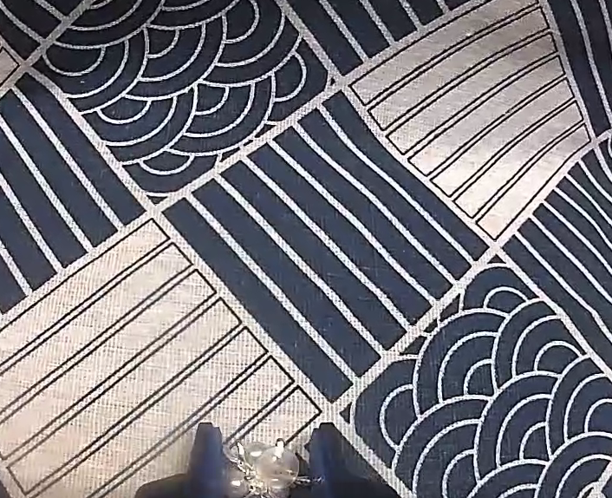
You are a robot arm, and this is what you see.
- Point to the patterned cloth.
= x=172, y=96
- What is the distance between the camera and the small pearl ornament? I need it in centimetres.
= 11.9
